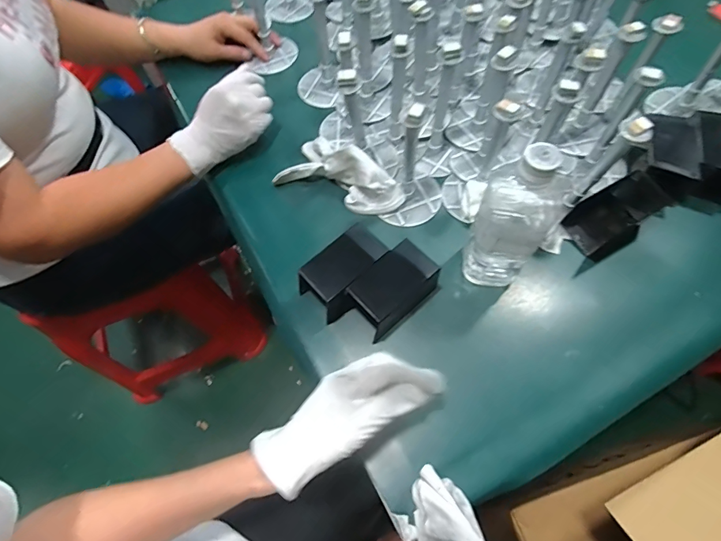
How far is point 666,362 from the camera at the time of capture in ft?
1.477

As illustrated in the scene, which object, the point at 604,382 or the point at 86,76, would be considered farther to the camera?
the point at 86,76

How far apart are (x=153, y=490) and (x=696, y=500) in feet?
1.952

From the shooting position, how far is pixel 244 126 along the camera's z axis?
0.556m

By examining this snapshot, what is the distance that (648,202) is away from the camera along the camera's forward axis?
0.492 meters

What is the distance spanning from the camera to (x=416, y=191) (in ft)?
1.829

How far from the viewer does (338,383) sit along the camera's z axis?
0.362m

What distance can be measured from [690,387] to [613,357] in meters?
0.890

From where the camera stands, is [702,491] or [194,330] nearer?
[702,491]

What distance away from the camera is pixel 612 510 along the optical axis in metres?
0.491

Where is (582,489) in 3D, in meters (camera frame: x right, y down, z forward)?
(0.394, 0.389, 0.721)

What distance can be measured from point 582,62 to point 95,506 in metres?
0.643

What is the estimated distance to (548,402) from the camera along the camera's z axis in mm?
427

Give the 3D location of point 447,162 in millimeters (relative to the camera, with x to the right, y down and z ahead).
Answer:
(124, -154, 581)

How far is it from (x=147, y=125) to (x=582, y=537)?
1054 millimetres

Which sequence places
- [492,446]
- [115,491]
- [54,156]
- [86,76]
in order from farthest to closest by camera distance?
[86,76], [54,156], [492,446], [115,491]

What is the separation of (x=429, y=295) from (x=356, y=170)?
18.8 centimetres

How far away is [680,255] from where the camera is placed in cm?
50.9

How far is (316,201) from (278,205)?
2.14 inches

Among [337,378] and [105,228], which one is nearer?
[337,378]

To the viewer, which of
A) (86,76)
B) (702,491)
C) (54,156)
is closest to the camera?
(702,491)

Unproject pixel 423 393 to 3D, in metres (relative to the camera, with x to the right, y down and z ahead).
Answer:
(0.057, 0.112, 0.370)

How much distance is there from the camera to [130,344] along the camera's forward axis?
121.1 centimetres
